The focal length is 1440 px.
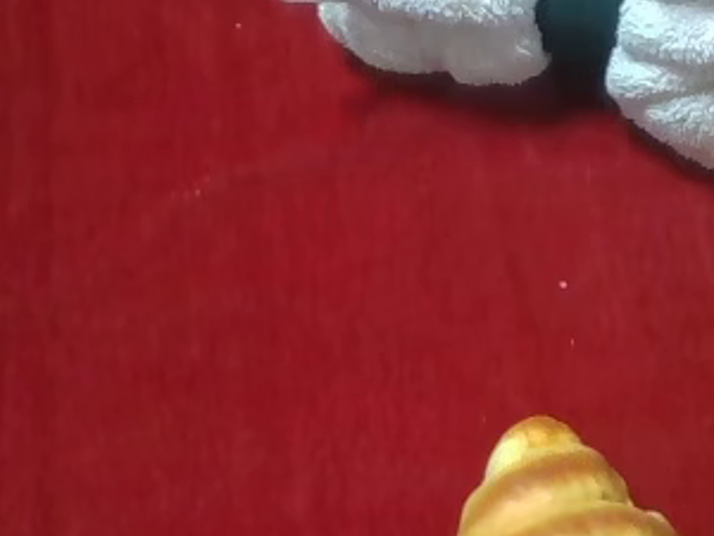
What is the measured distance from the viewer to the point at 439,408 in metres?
0.414

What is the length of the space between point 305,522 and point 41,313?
0.106 metres

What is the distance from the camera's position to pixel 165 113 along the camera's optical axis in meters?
0.479

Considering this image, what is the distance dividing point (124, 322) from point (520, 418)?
4.76 inches

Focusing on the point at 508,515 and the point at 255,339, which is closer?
the point at 508,515

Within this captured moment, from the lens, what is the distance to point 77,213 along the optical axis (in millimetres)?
458

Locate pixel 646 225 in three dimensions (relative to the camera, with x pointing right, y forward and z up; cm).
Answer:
(9.0, 44.5, 1.3)

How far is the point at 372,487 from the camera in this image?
40.1 cm

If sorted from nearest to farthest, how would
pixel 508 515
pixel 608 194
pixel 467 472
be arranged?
pixel 508 515
pixel 467 472
pixel 608 194

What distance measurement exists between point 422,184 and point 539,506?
0.134 meters

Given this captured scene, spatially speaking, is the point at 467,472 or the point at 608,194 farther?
the point at 608,194

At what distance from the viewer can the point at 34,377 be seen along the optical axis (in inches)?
16.77

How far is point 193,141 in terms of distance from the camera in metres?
0.472

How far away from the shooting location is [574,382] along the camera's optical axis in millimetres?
416

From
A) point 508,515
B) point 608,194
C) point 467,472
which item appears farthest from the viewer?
point 608,194

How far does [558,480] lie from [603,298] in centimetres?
8.5

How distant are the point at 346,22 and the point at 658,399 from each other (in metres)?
0.154

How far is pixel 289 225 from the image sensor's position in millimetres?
452

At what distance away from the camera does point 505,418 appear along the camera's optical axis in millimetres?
411

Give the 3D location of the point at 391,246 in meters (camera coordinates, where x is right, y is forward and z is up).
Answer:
(0.011, 0.445, 0.007)

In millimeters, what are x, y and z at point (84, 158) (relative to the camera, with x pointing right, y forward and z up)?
(-87, 470, 35)

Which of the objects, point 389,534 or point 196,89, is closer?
point 389,534

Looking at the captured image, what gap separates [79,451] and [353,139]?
13.4cm
